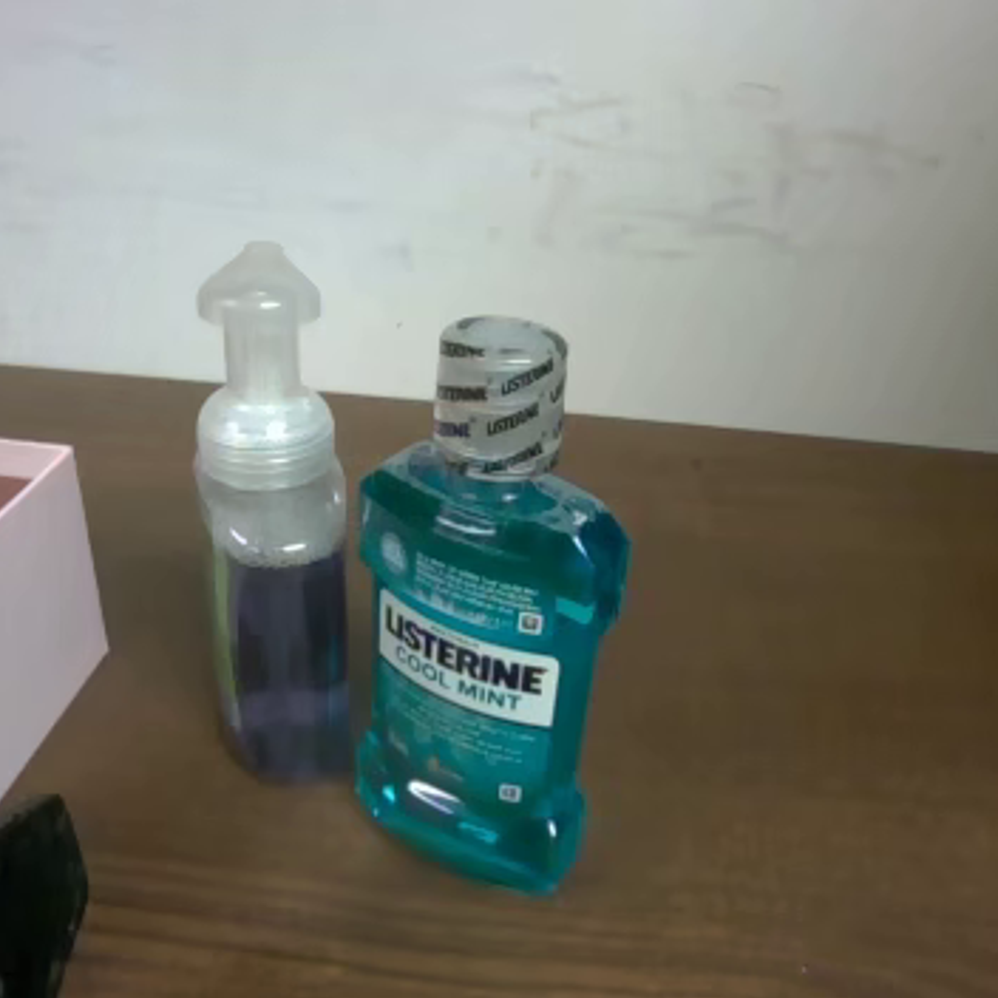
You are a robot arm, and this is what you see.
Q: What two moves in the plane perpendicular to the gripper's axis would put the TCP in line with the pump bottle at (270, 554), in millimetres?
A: Left by 77 millimetres; down by 56 millimetres
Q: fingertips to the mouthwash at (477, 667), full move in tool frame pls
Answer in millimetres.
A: Left by 13 millimetres; down by 71 millimetres; forward by 135 millimetres
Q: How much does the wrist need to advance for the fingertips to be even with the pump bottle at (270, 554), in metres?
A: 0.174 metres
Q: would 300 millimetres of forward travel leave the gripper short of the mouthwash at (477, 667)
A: No
